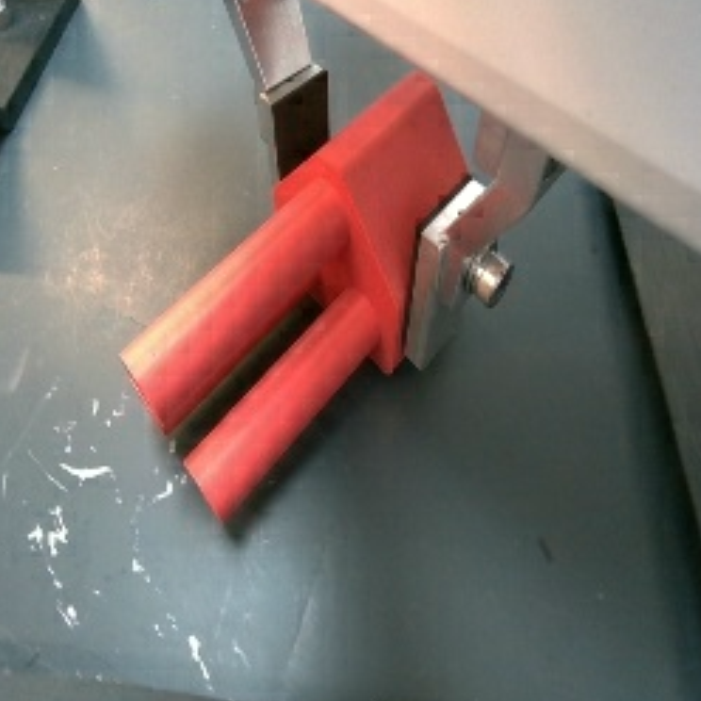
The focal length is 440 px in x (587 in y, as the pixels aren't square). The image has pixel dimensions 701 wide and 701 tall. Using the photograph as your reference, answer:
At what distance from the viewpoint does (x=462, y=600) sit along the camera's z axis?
12.0 centimetres

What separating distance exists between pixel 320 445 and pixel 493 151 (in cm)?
7.8

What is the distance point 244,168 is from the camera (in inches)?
7.11

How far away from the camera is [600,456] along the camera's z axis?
0.456ft

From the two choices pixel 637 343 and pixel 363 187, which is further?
pixel 637 343

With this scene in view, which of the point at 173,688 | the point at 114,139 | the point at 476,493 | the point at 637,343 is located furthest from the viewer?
the point at 114,139

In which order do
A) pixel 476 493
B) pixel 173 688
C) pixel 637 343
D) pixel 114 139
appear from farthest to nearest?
pixel 114 139 → pixel 637 343 → pixel 476 493 → pixel 173 688

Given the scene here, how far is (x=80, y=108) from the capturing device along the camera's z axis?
19.0 cm

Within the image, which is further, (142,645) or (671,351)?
(671,351)

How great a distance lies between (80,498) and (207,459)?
0.043 m

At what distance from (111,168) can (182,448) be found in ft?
0.333

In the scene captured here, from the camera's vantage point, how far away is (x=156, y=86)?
0.652ft

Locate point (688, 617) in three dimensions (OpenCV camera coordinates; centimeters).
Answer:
(9.2, 5.5, 12.2)

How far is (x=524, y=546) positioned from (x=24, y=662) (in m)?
0.135

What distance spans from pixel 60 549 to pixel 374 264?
10.6cm

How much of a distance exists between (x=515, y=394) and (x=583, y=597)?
0.158 ft

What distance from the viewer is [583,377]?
0.150 m

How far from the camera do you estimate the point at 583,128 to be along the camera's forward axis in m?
0.065

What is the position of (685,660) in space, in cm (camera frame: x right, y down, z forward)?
(8.8, 6.1, 11.8)

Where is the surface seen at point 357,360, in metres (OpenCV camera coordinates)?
(0.002, 0.002, 0.135)

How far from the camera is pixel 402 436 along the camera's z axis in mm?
138

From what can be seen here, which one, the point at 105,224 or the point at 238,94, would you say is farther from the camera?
the point at 238,94

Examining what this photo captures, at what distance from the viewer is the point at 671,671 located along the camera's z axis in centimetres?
11.6
